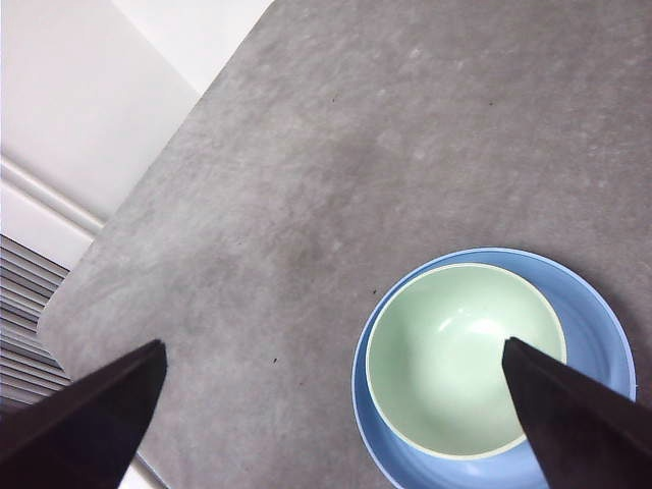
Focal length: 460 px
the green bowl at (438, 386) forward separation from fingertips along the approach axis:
19.3 centimetres.
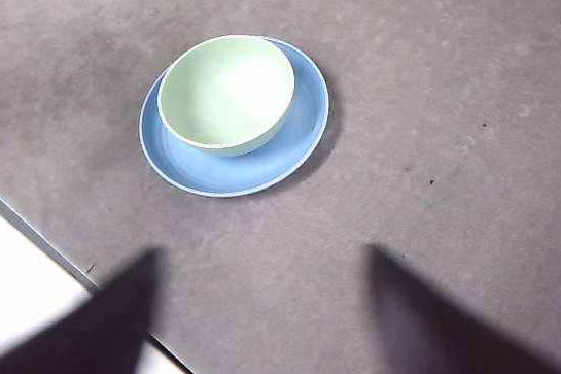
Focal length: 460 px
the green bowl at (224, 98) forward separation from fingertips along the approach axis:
38.3 centimetres.
